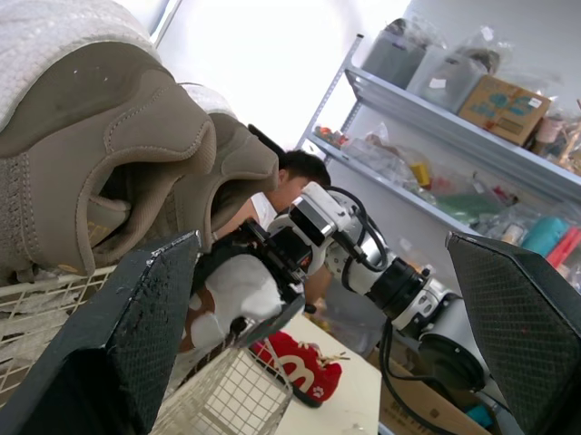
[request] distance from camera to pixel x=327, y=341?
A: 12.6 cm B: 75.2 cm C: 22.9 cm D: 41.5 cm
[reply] B
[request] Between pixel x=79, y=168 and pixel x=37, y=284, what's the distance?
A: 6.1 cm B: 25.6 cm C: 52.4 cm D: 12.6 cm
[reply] A
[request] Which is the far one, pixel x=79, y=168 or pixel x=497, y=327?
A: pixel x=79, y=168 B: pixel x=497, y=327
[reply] A
